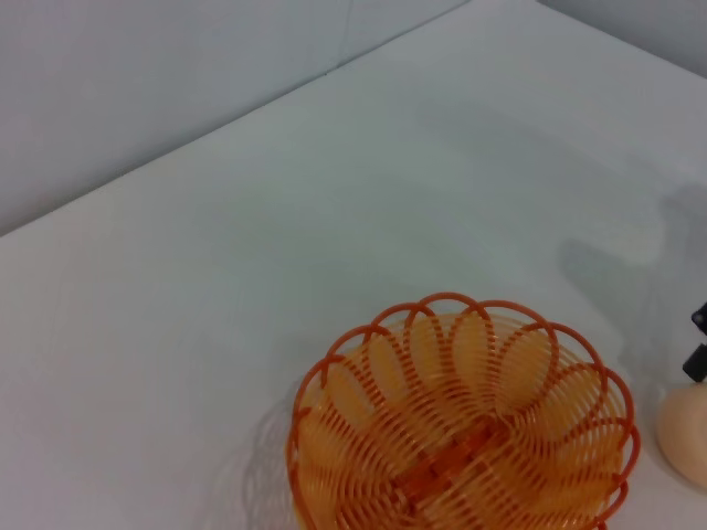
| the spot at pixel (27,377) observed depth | 32 cm |
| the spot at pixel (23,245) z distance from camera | 38 cm |
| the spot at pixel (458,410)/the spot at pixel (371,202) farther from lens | the spot at pixel (371,202) |
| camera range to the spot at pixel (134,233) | 40 cm |
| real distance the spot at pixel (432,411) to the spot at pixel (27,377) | 20 cm |
